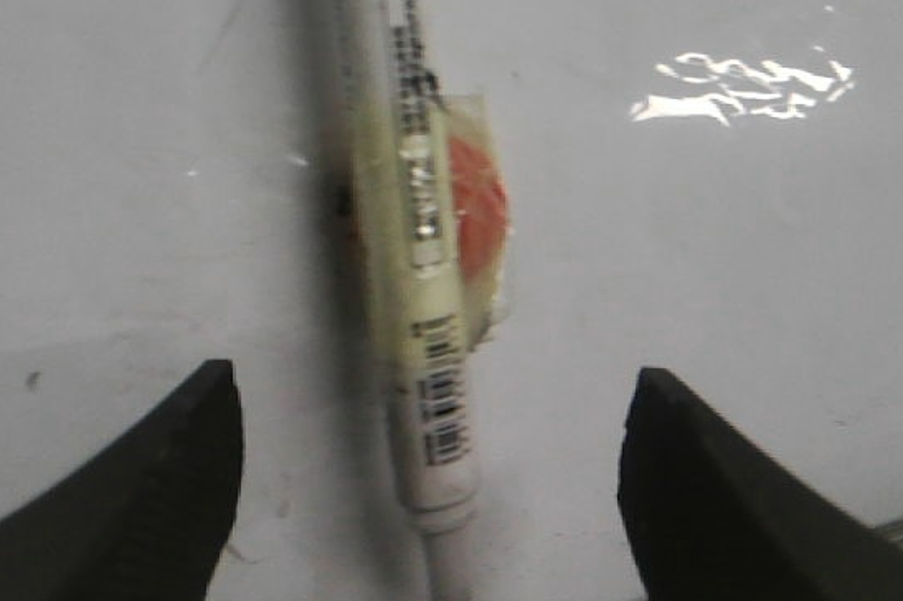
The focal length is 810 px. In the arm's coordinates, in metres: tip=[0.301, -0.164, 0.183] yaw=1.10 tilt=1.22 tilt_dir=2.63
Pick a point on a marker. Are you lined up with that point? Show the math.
Marker: at (400, 152)
Where the gripper would land, going straight down: (414, 507)
Offset right in the picture ≈ -0.009 m
Offset up in the picture ≈ 0.035 m
Picture right, in the arm's axes = (cos(yaw), sin(yaw)) = (cos(1.10), sin(1.10)) = (0.454, 0.891)
Picture up, in the arm's axes = (-sin(yaw), cos(yaw)) = (-0.891, 0.454)
Move = offset right × picture right + offset up × picture up = -0.009 × (0.454, 0.891) + 0.035 × (-0.891, 0.454) = (-0.035, 0.008) m
New position = tip + move = (0.301, -0.164) + (-0.035, 0.008) = (0.266, -0.156) m
Distance to move = √((-0.035)² + 0.008²) = 0.036 m
Lined up (within 0.02 m)? 0.036 ≥ 0.02, so no
